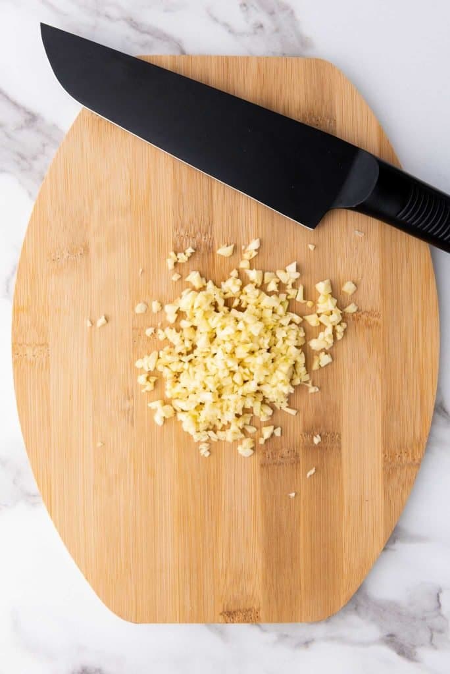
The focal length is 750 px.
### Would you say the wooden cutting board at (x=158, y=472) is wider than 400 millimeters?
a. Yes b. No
b.

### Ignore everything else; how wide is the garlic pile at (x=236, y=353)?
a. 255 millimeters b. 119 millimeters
b.

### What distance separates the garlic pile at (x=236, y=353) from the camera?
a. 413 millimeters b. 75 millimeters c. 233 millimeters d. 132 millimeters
a.

